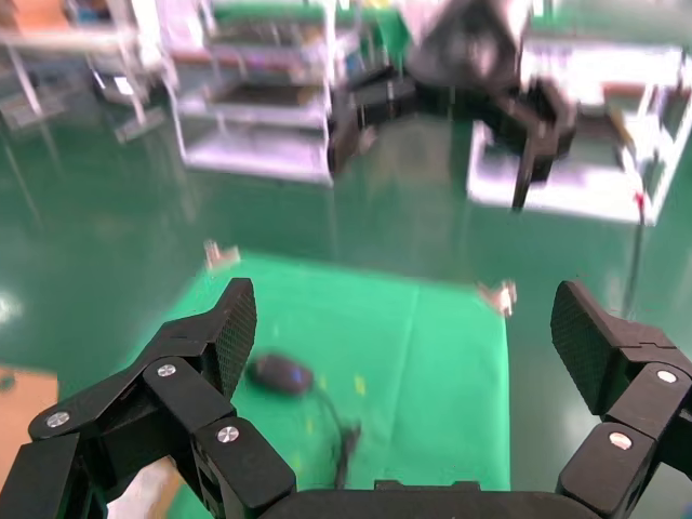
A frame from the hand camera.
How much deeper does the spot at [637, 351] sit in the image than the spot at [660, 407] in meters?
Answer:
approximately 0.022 meters
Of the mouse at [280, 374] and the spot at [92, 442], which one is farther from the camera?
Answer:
the mouse at [280, 374]
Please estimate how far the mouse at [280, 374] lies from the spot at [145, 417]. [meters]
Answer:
approximately 0.549 meters
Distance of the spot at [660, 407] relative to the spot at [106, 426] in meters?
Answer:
approximately 0.112 meters
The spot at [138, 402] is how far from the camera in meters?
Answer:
approximately 0.105 meters
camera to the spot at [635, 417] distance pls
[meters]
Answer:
approximately 0.088 meters
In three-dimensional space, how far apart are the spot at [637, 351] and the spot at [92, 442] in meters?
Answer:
approximately 0.124 meters
